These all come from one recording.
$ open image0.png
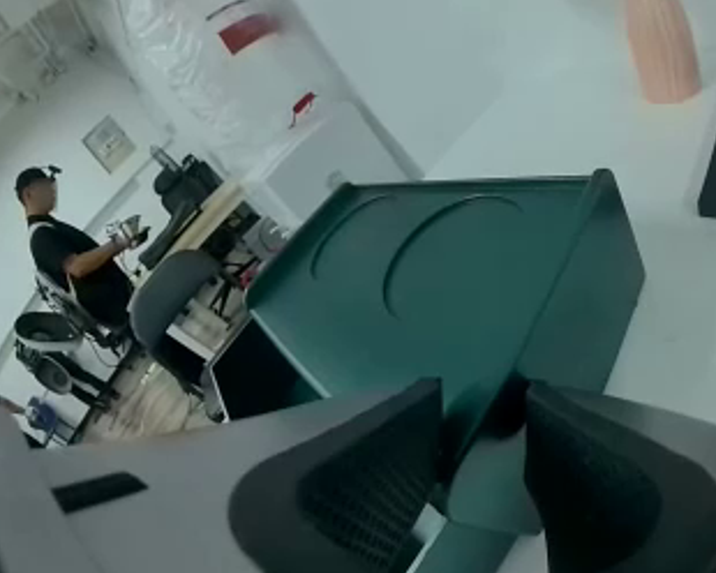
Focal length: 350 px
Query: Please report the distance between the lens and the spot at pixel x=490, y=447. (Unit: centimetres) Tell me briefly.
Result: Maybe 10.9 cm.
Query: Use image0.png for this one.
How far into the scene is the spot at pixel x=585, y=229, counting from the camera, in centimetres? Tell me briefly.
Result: The spot at pixel x=585, y=229 sits about 10.7 cm away.
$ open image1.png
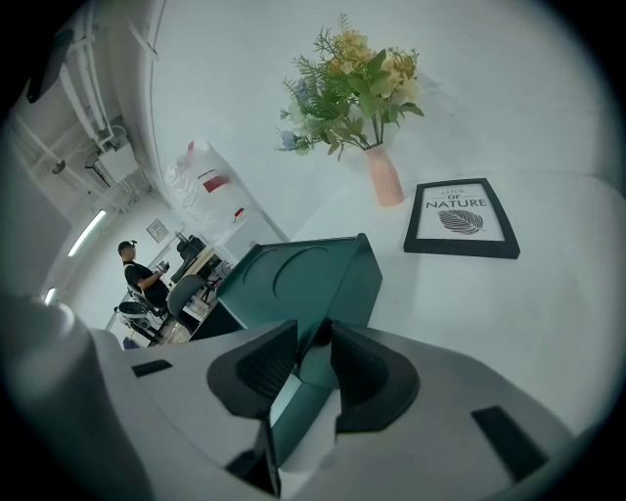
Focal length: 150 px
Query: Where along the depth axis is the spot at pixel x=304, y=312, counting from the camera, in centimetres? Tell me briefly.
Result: Roughly 12.8 cm.
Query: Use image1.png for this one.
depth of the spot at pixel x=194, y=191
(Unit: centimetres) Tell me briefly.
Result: 58.5 cm or so.
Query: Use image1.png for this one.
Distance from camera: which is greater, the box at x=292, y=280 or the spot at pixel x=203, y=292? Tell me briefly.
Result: The spot at pixel x=203, y=292 is the farther one.
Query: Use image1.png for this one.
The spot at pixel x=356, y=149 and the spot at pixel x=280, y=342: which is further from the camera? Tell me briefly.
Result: The more distant is the spot at pixel x=356, y=149.
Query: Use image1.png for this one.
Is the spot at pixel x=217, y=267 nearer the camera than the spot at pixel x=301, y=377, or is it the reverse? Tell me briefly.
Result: It looks like the spot at pixel x=301, y=377 is nearer.
